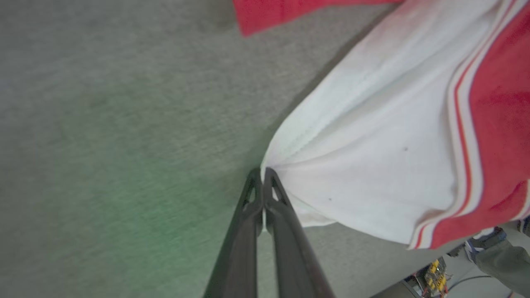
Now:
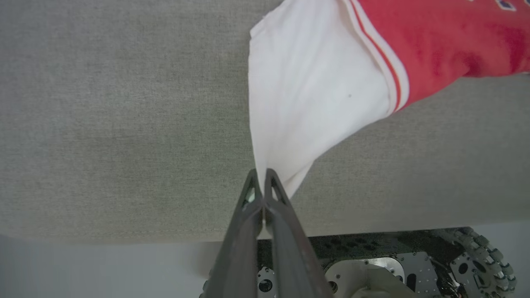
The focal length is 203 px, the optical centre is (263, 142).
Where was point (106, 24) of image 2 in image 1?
out of view
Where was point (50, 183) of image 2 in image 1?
out of view
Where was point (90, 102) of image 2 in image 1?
out of view
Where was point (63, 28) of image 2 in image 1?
out of view
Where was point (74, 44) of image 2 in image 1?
out of view
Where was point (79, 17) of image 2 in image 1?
out of view
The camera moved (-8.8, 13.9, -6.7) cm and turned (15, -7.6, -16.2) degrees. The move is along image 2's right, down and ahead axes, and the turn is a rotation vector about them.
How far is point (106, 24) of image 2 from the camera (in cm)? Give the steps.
Same point in image 1: out of view, so can't triangulate
Estimated depth: about 15.3 cm
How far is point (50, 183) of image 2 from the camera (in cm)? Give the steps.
Same point in image 1: out of view, so can't triangulate
Estimated depth: about 16.0 cm
